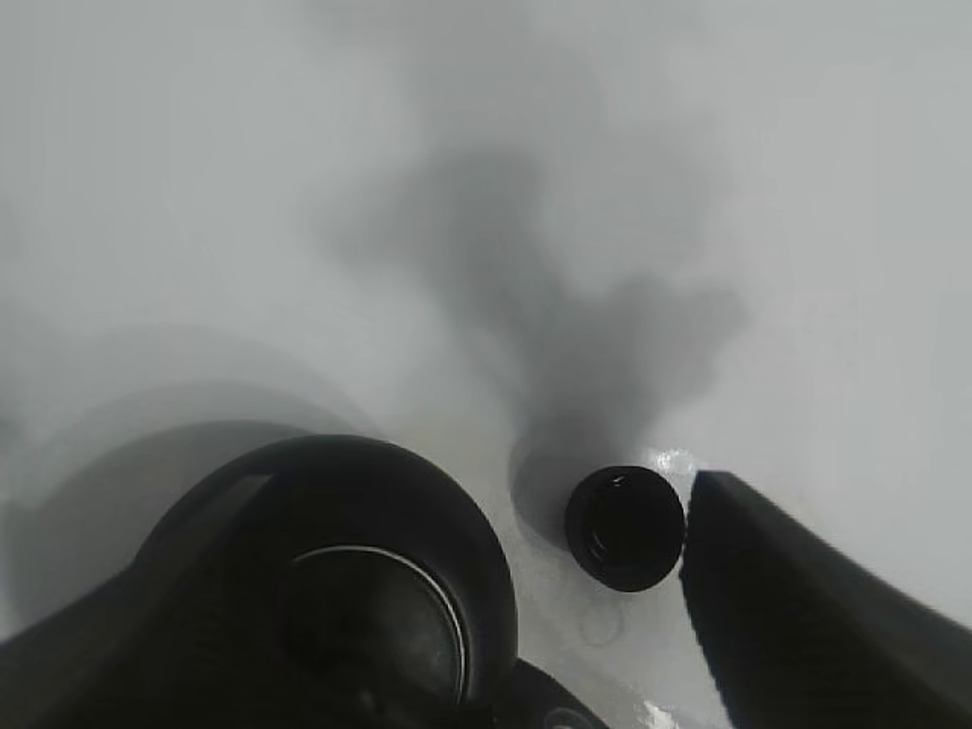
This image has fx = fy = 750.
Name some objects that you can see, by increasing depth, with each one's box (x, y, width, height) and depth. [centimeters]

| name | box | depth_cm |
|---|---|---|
| black round object | [141, 436, 375, 288] | 23.7 |
| black round object | [565, 466, 120, 126] | 32.7 |

